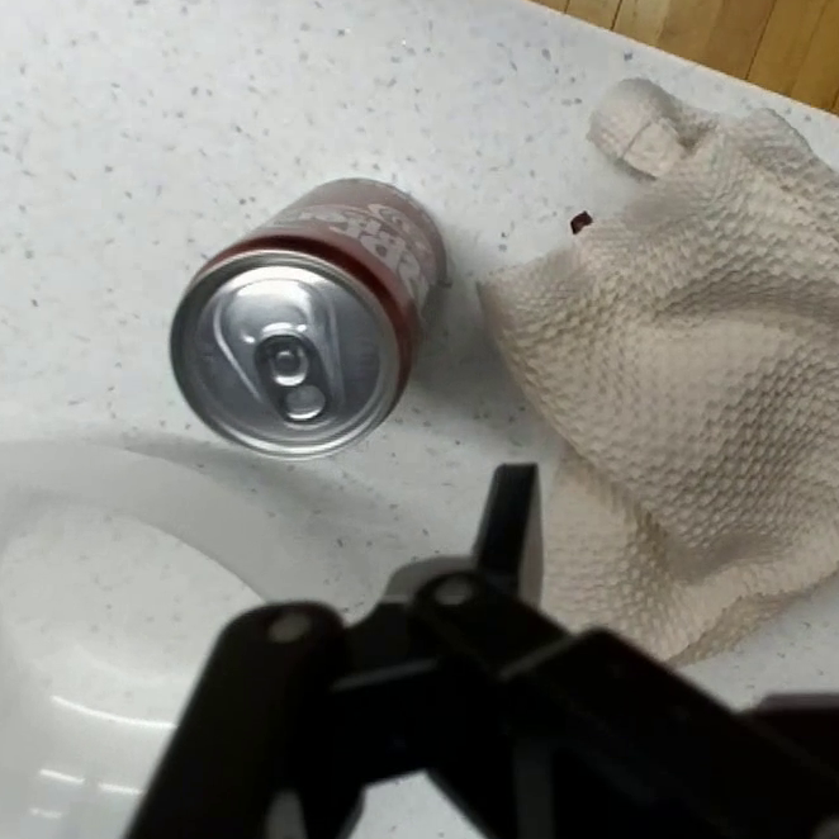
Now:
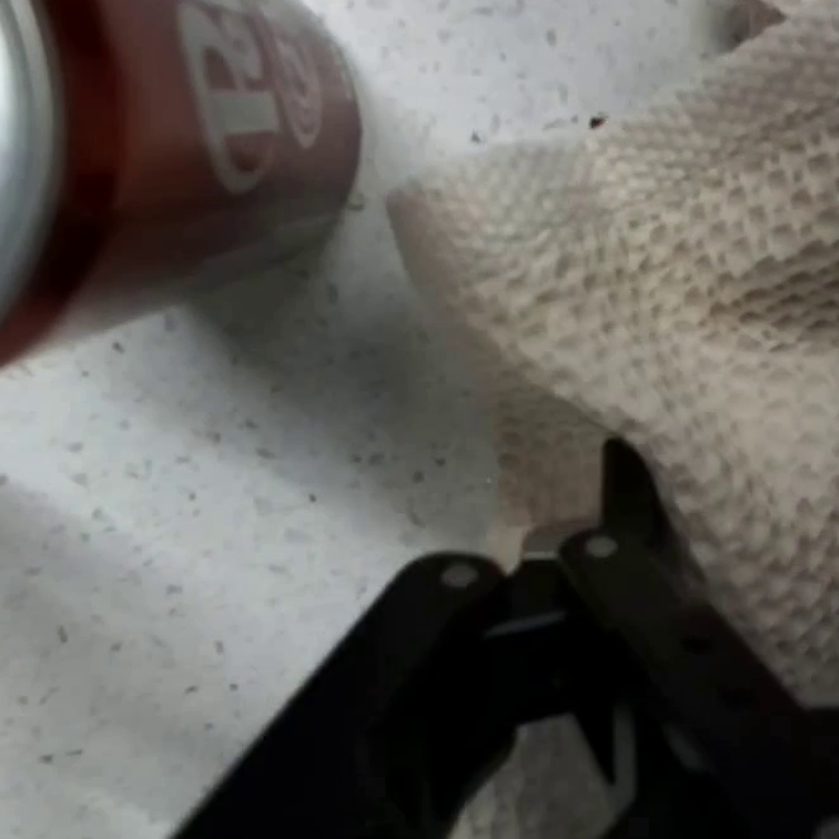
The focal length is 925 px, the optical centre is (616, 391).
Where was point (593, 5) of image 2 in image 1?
[551, 152]
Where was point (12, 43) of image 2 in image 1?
[376, 322]
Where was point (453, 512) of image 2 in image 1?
[532, 434]
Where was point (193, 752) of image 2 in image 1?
hidden
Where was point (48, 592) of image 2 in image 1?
[328, 521]
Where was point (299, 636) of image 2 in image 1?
[466, 517]
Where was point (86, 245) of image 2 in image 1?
[403, 377]
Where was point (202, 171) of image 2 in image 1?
[417, 326]
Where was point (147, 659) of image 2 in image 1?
[387, 546]
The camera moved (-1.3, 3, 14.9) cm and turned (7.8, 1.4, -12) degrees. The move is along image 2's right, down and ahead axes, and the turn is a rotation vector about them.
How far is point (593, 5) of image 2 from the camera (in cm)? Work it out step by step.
In image 1: (551, 152)
Lens distortion: small
With the camera's turn undone = (551, 152) rotated by (-7.8, -1.4, 12) degrees = (567, 271)
Parallax in y = 271 - 5 = 266 px
Pixels from centre = 271 - 391 = -120 px
Depth = (focal length * move down - pixels from centre * move ahead) / parallax = (925 * 3 - (-120) * 14.9) / 266 = (2775 - (-1788)) / 266 = 4563 / 266 = 17.2 cm
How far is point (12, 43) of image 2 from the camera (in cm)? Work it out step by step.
In image 1: (376, 322)
Lens distortion: small
With the camera's turn undone = (376, 322) rotated by (-7.8, -1.4, 12) degrees = (360, 396)
Parallax in y = 396 - 43 = 353 px
Pixels from centre = 396 - 391 = 5 px
Depth = (focal length * move down - pixels from centre * move ahead) / parallax = (925 * 3 - 5 * 14.9) / 353 = (2775 - 74.5) / 353 = 2700.5 / 353 = 7.7 cm
